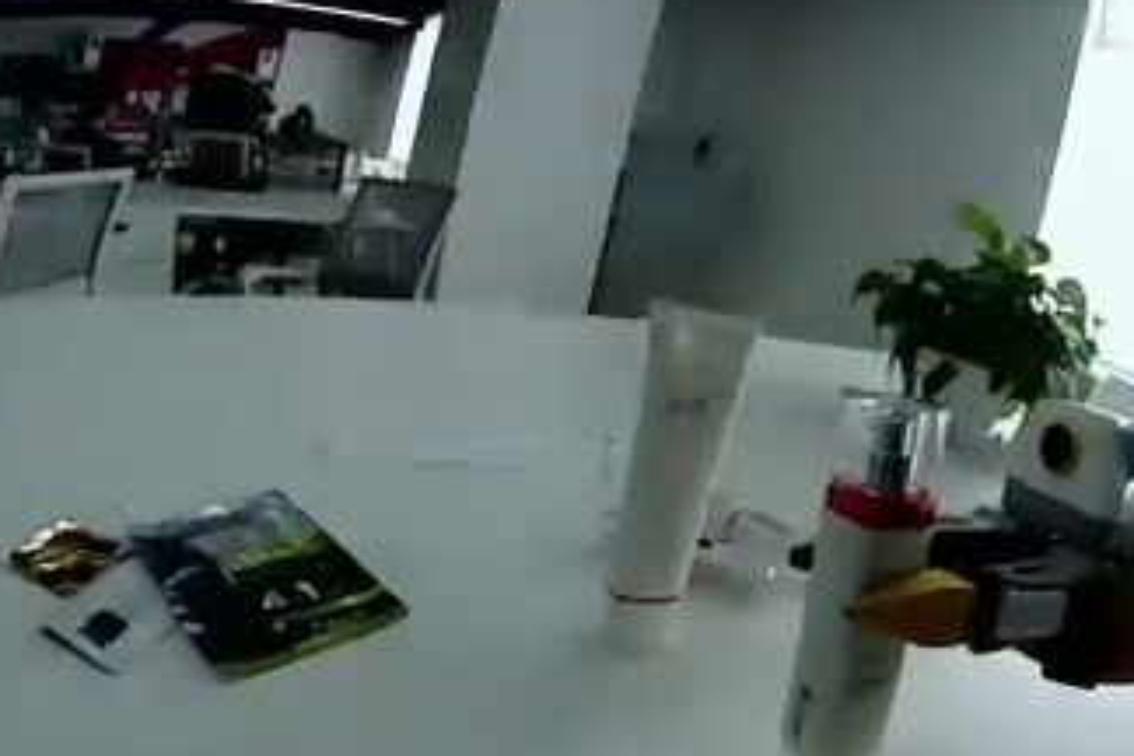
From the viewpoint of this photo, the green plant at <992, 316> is 94.8 centimeters away.
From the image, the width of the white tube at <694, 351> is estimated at 4.4 centimeters.
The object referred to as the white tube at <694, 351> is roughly 17.4 centimeters long.
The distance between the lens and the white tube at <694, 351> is 34.3 centimeters.
